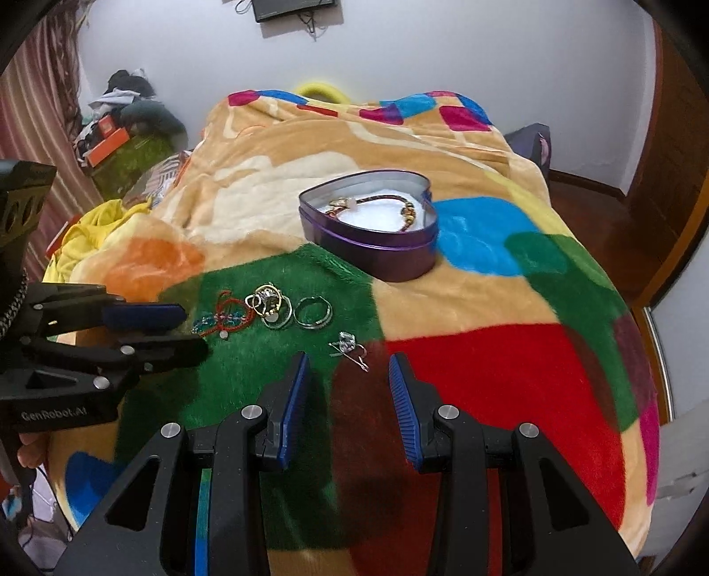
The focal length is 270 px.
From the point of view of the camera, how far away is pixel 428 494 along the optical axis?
83 mm

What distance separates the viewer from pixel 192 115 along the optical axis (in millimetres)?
1246

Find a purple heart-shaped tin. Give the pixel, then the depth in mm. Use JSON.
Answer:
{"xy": [377, 257], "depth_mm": 157}

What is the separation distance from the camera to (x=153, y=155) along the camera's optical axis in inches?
48.86

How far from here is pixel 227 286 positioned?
0.179 metres

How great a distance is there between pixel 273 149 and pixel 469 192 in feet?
0.802

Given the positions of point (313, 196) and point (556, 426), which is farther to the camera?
point (313, 196)

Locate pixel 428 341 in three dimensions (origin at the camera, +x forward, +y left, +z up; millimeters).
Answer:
(128, -41, -24)

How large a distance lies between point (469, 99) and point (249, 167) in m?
0.622

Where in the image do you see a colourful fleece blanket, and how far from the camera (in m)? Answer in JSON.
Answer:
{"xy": [488, 363], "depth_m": 0.114}

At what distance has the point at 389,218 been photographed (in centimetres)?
18.0

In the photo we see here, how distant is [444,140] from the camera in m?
0.483

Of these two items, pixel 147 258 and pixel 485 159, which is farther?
pixel 485 159

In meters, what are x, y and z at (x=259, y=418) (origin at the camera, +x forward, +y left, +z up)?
(0.075, 0.026, -0.038)

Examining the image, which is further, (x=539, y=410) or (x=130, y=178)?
(x=130, y=178)

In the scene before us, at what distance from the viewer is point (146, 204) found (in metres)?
0.567

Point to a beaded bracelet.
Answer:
(377,206)

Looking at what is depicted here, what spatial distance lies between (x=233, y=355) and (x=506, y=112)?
1.596 metres

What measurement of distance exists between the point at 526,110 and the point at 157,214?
1.630 metres

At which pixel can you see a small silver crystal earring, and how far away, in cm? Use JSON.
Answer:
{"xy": [350, 346], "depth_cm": 13.7}

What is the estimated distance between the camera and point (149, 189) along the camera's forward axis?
0.864 meters
